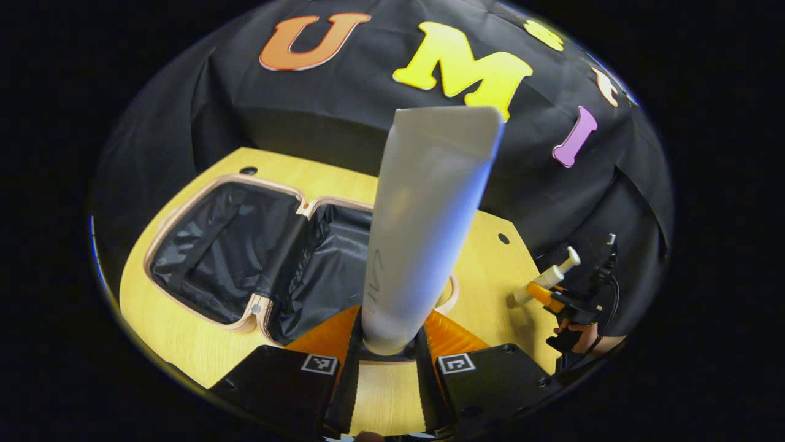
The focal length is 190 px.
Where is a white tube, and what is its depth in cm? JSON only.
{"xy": [423, 227], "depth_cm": 5.7}
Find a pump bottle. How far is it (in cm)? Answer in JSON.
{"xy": [549, 279], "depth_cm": 25.7}
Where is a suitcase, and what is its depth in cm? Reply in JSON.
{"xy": [257, 258], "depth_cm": 21.2}
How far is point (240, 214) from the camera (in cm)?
24.7
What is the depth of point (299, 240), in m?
0.261
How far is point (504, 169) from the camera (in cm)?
52.1
